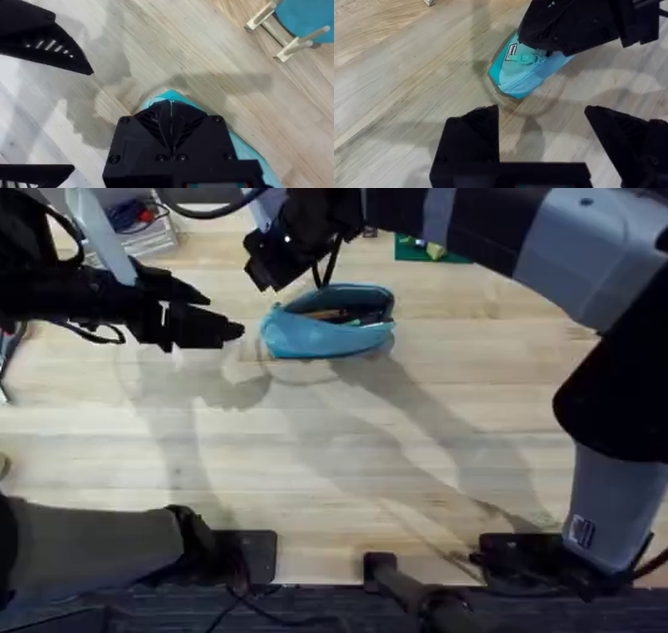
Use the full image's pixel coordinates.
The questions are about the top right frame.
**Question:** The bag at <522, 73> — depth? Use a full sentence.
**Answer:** The distance between the lens and the bag at <522, 73> is 0.275 metres.

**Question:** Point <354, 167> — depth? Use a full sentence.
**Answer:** The distance between the lens and point <354, 167> is 0.252 metres.

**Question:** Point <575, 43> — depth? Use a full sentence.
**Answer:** The distance between the lens and point <575, 43> is 0.176 metres.

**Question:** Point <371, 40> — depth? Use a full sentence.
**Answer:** The distance between the lens and point <371, 40> is 0.294 metres.

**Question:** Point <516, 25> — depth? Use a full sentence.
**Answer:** The distance between the lens and point <516, 25> is 0.378 metres.

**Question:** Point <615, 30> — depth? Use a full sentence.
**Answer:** The distance between the lens and point <615, 30> is 0.161 metres.

